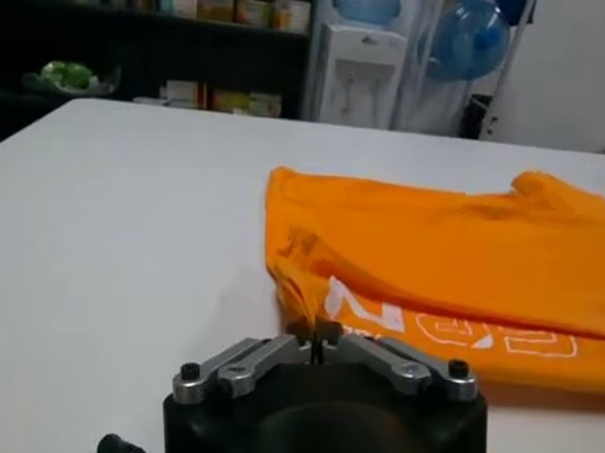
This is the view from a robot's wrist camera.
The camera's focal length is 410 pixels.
I'd like the distance from the camera to the spot at (579, 346). Use cm. Digits only. -> 28.4
What's the camera depth reading for the spot at (587, 286)? Use cm. Digits only. -> 36.0
Please report the distance between the lens and the spot at (430, 197). Use cm. Digits only. -> 47.3
